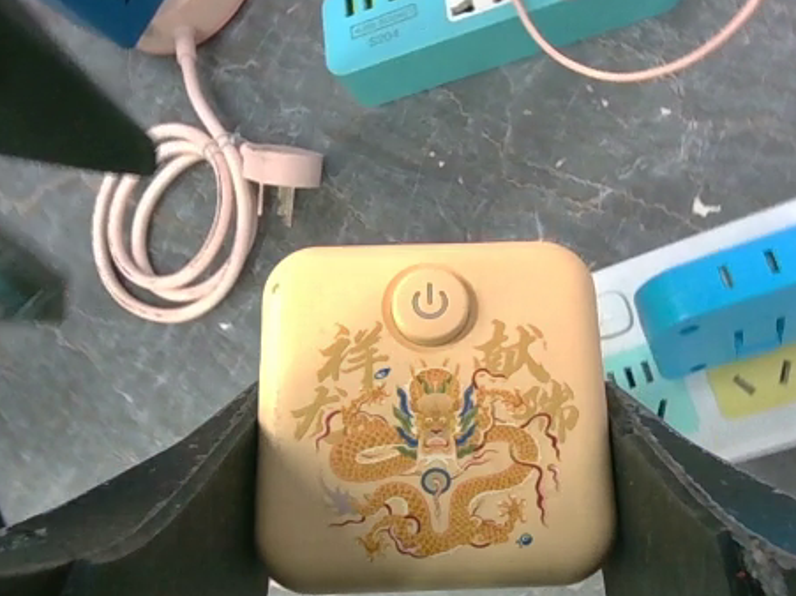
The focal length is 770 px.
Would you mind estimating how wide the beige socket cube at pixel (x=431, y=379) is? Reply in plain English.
From the image, the width of the beige socket cube at pixel (x=431, y=379) is estimated at 2.1 in.
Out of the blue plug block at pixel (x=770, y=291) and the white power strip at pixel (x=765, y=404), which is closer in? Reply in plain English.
Of the blue plug block at pixel (x=770, y=291) and the white power strip at pixel (x=765, y=404), the camera is closer to the blue plug block.
